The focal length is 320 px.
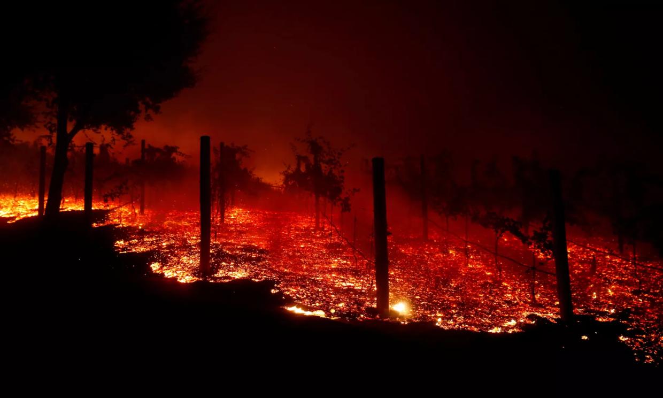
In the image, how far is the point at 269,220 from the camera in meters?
22.4

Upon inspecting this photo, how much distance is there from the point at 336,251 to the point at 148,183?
1549cm

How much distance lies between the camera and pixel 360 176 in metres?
41.6

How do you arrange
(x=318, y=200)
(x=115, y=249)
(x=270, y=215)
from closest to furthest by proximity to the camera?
(x=115, y=249), (x=318, y=200), (x=270, y=215)

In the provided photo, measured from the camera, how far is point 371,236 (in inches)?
616

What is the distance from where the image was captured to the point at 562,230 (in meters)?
6.30

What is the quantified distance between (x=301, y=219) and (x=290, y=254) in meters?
10.7

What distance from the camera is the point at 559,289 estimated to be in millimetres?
6551

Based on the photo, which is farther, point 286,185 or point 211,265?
point 286,185

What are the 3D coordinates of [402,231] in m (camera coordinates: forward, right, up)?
(20.89, 4.61, -2.14)

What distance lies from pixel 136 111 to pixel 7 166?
3984 centimetres

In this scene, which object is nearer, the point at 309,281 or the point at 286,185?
the point at 309,281

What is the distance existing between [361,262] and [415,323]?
18.4ft

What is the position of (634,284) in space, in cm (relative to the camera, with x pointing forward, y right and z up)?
(1062, 1003, -284)

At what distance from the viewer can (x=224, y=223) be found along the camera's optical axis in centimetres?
1853

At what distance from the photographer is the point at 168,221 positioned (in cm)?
1862

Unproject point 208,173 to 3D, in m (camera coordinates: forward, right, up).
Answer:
(8.37, -3.21, 0.66)

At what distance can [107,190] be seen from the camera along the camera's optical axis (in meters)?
36.8

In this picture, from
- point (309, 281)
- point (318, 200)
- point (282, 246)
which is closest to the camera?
point (309, 281)

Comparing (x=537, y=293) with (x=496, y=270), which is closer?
(x=537, y=293)

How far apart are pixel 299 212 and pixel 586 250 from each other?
67.1ft

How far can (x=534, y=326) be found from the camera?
21.8ft

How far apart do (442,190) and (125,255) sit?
18631 mm
